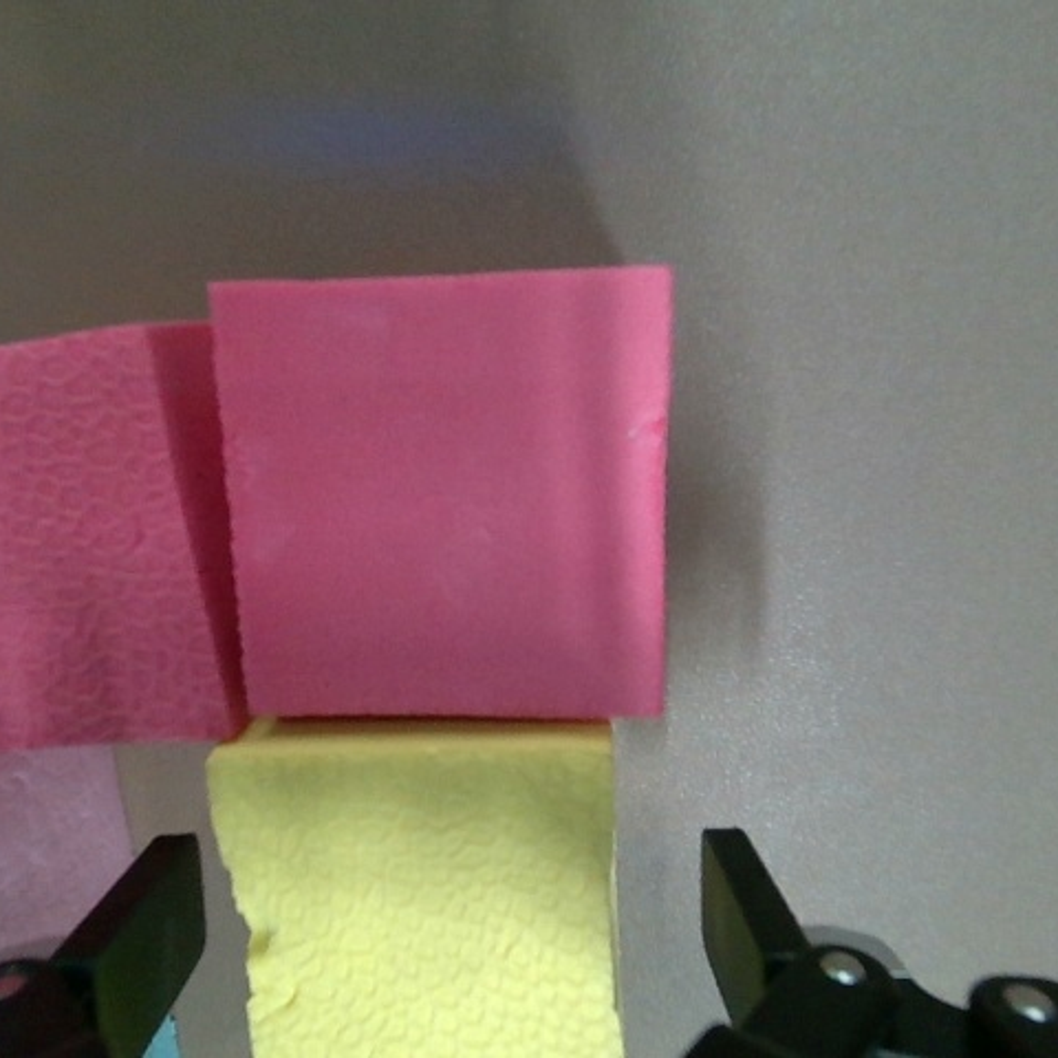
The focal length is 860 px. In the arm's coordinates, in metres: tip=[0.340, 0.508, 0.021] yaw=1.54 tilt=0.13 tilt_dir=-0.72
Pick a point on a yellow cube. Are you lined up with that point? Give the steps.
Yellow cube: at (428, 895)
Where the gripper would land: (453, 842)
Offset right in the picture: about 0.001 m
Offset up in the picture: about 0.017 m (measured parallel to the ground, though from here the point appears below the landing spot)
Picture right, in the arm's axes = (cos(yaw), sin(yaw)) = (cos(1.54), sin(1.54)) = (0.031, 1.000)
Picture up, in the arm's axes = (-sin(yaw), cos(yaw)) = (-1.000, 0.031)
Move = offset right * picture right + offset up * picture up = 0.001 * (0.031, 1.000) + 0.017 * (-1.000, 0.031) = (-0.017, 0.002) m
Target = tip + move = (0.340, 0.508) + (-0.017, 0.002) = (0.323, 0.510) m
Distance to move = sqrt((-0.017)^2 + 0.002^2) = 0.017 m
Lined up (within 0.02 m)? 0.017 < 0.02, so yes
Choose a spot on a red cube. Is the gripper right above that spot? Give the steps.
Red cube: at (437, 516)
Where the gripper would land: (453, 842)
Offset right in the picture: about 0.005 m
Offset up in the picture: about 0.071 m
Picture right, in the arm's axes = (cos(yaw), sin(yaw)) = (cos(1.54), sin(1.54)) = (0.031, 1.000)
Picture up, in the arm's axes = (-sin(yaw), cos(yaw)) = (-1.000, 0.031)
Move = offset right * picture right + offset up * picture up = 0.005 * (0.031, 1.000) + 0.071 * (-1.000, 0.031) = (-0.071, 0.007) m
Target = tip + move = (0.340, 0.508) + (-0.071, 0.007) = (0.269, 0.515) m
Distance to move = sqrt((-0.071)^2 + 0.007^2) = 0.071 m
Lined up (within 0.02 m)? 0.071 >= 0.02, so no
